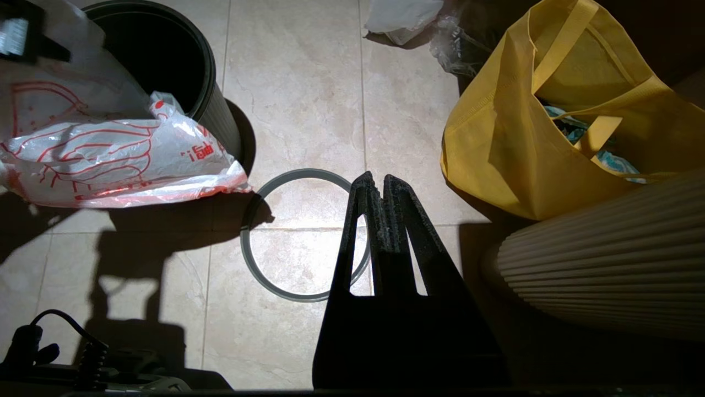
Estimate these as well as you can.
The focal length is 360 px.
(1) Checking: how far is the spot at x=562, y=163 from my camera right now?
Solution: 42.0 centimetres
(2) Q: distance between the spot at x=616, y=155 and the spot at x=584, y=222?
Solution: 19.7 centimetres
(3) Identify the one closer to the camera: the spot at x=584, y=222 or the spot at x=645, y=352.
Solution: The spot at x=584, y=222
